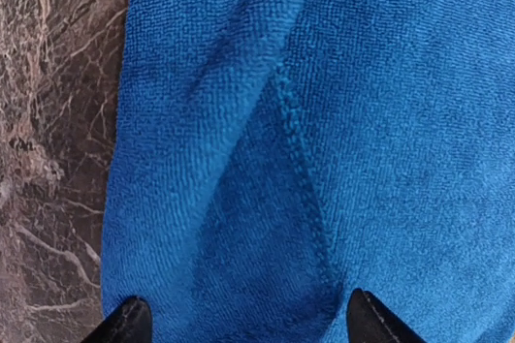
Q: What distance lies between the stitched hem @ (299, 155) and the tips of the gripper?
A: Something like 51 mm.
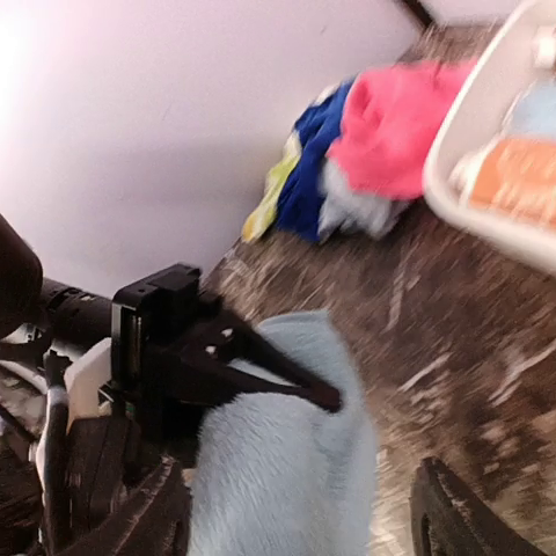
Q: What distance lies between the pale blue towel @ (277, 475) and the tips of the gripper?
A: Something like 35 mm.
